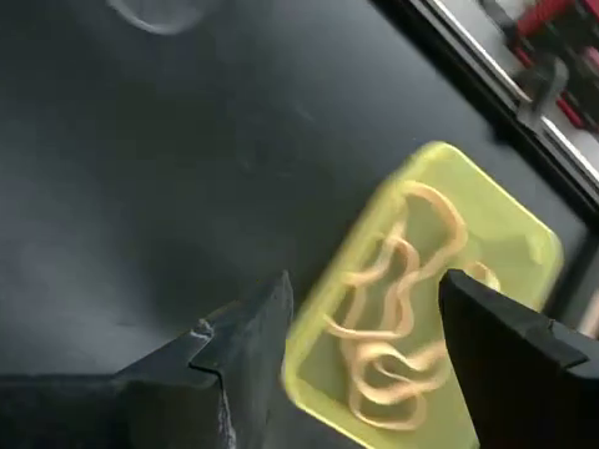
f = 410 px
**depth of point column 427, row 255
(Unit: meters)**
about 0.309 meters

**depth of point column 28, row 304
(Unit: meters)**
about 0.253 meters

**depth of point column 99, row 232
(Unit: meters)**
about 0.267 meters

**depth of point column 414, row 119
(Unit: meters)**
about 0.334 meters

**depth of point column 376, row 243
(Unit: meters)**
about 0.293 meters

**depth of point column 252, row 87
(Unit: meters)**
about 0.302 meters

